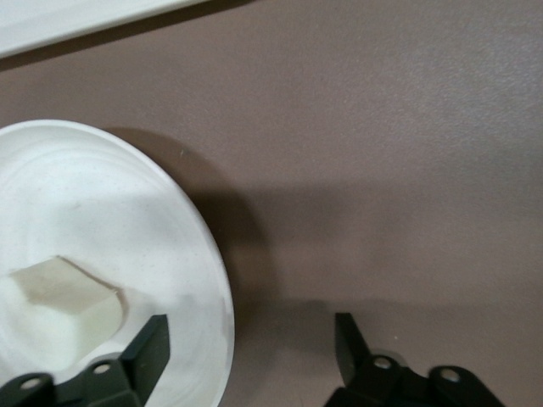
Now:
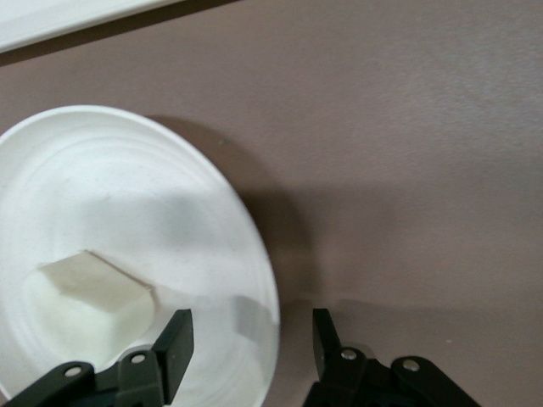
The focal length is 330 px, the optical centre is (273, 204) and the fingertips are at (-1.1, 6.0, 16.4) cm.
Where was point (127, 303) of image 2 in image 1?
[95, 306]
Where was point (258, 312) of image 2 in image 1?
[218, 311]
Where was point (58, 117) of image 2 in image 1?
[24, 130]
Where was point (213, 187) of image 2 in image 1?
[173, 195]
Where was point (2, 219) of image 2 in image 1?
out of view
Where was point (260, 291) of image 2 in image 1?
[219, 291]
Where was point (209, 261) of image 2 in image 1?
[173, 264]
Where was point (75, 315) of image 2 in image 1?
[42, 320]
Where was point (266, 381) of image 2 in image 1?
[225, 378]
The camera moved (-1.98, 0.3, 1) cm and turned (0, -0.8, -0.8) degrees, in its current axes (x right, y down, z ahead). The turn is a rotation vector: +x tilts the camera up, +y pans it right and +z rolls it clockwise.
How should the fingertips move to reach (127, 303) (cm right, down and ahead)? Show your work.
Same point in image 1: (95, 306)
Lens distortion: small
Corrected for the turn = (95, 306) rotated by (0, 0.8, 0.8) degrees = (100, 303)
Shift in x = 100 - 127 = -27 px
Pixels from centre = 100 - 273 = -173 px
Depth = (focal length * move right - pixels from centre * move ahead) / shift = (330 * (-1.98) - (-173) * 1) / (-27) = (-653.4 - (-173)) / (-27) = -480.4 / (-27) = 17.8 cm
Right of the camera = (x - centre x) * depth / focal length = (127 - 273) * 17.8 / 330 = -7.9 cm
Down from the camera = (y - centre y) * depth / focal length = (303 - 204) * 17.8 / 330 = 5.3 cm
Offset = (right, down, depth) - fingertips = (-7.9, 5.3, 17.8) - (-1.1, 6.0, 16.4) = (-6.8, -0.7, 1.4) cm
If I closed now, would that point be between the fingertips? no
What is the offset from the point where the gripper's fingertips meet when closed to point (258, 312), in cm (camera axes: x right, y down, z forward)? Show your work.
Same point in image 1: (218, 311)
Lens distortion: small
Corrected for the turn = (218, 311) rotated by (0, 0.8, 0.8) degrees = (221, 310)
Shift in x = 221 - 258 = -37 px
Pixels from centre = 221 - 273 = -52 px
Depth = (focal length * move right - pixels from centre * move ahead) / shift = (330 * (-1.98) - (-52) * 1) / (-37) = (-653.4 - (-52)) / (-37) = -601.4 / (-37) = 16.3 cm
Right of the camera = (x - centre x) * depth / focal length = (258 - 273) * 16.3 / 330 = -0.7 cm
Down from the camera = (y - centre y) * depth / focal length = (312 - 204) * 16.3 / 330 = 5.3 cm
Offset = (right, down, depth) - fingertips = (-0.7, 5.3, 16.3) - (-1.1, 6.0, 16.4) = (0.4, -0.7, -0.1) cm
If I closed now, would that point be between the fingertips? yes
